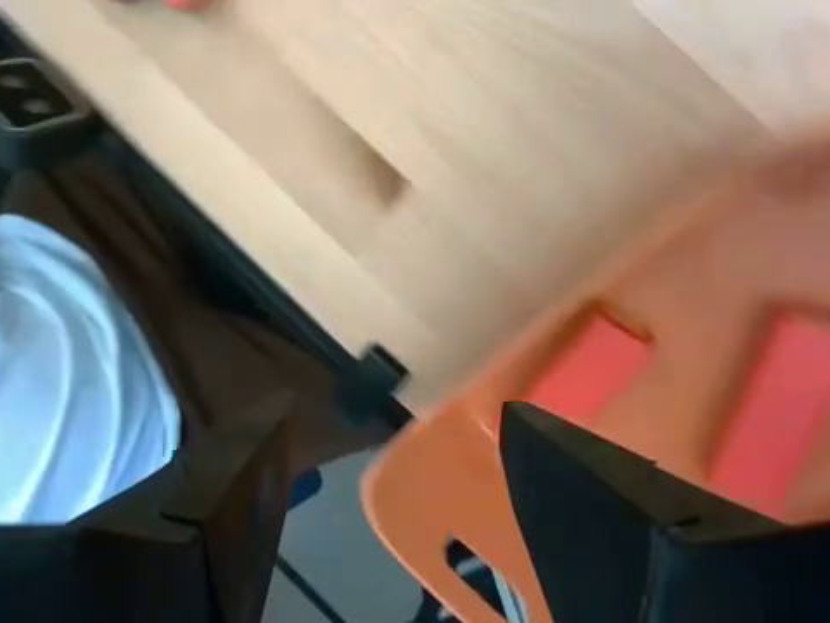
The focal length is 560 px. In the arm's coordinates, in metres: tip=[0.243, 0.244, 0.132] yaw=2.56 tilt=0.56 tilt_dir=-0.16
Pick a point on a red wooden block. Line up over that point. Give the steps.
Red wooden block: pixel (813, 353)
Where the gripper would land: (553, 193)
Gap right in the picture ~ 0.092 m
Gap up in the picture ~ -0.036 m
Picture right, in the arm's axes = (cos(yaw), sin(yaw)) = (cos(2.56), sin(2.56)) = (-0.836, 0.549)
Picture up, in the arm's axes = (-sin(yaw), cos(yaw)) = (-0.549, -0.836)
Move = gap right * picture right + gap up * picture up = 0.092 * (-0.836, 0.549) + (-0.036) * (-0.549, -0.836) = (-0.057, 0.081) m
Target = tip + move = (0.243, 0.244) + (-0.057, 0.081) = (0.186, 0.325) m
Length of the move = sqrt((-0.057)**2 + 0.081**2) = 0.099 m
Lined up before the move (within 0.02 m)? 0.099 >= 0.02, so no
